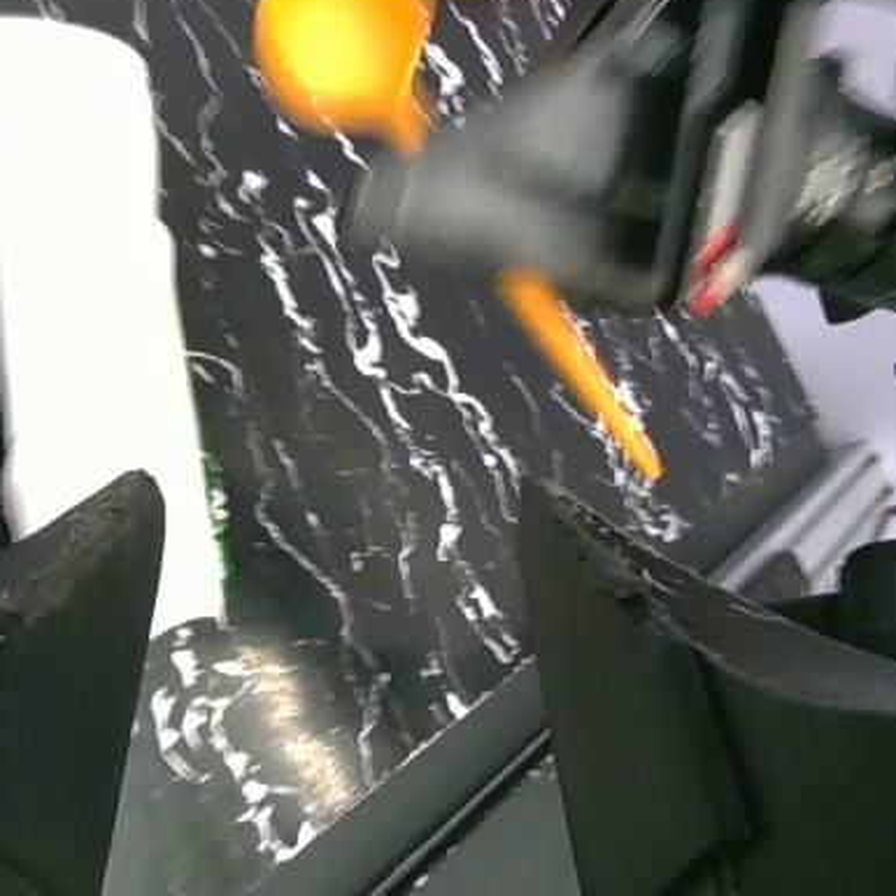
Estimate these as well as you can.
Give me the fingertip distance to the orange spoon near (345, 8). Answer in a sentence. From the end effector fingertips to the orange spoon near (345, 8) it is 11.9 centimeters.
